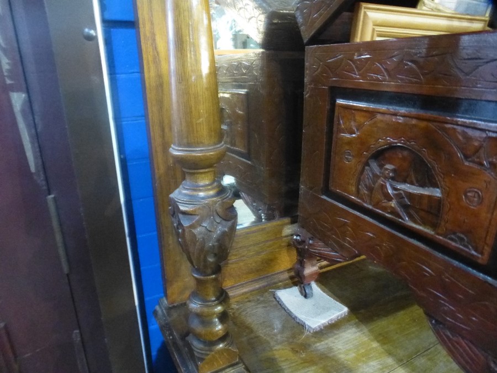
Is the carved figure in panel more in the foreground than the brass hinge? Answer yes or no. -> Yes.
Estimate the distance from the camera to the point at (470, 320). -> 17.0 in.
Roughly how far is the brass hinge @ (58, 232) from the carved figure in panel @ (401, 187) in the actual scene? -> 18.8 in.
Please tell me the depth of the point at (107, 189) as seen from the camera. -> 24.0 in.
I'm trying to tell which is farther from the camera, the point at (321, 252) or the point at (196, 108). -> The point at (321, 252).
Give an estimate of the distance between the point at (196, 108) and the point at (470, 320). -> 14.0 in.
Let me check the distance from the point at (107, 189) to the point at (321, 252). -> 13.0 in.
